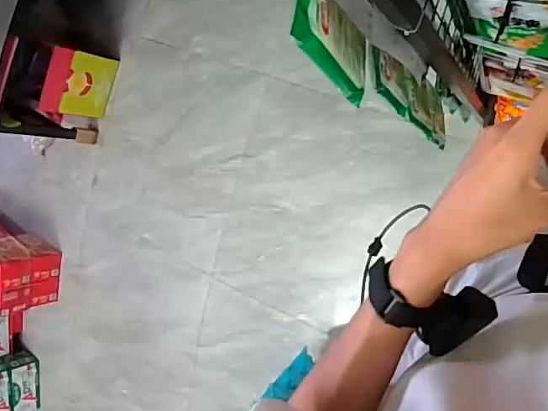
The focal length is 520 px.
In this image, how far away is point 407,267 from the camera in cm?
37.4

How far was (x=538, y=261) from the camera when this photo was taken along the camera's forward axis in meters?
0.464

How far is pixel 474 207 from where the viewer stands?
0.330m

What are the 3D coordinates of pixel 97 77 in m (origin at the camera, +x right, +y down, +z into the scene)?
(-0.847, -0.556, 2.236)

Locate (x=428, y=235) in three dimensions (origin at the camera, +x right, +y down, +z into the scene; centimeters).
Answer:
(11.3, 2.2, 36.5)

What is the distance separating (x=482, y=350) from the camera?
0.371 m

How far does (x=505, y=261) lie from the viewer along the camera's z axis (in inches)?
20.28

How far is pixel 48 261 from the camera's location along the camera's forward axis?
8.018 feet

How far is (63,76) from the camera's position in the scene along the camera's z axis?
204.6 centimetres

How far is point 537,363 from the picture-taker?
0.323m

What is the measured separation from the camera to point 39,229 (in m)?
2.499

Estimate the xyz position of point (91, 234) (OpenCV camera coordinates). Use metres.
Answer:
(-0.885, 0.130, 2.352)
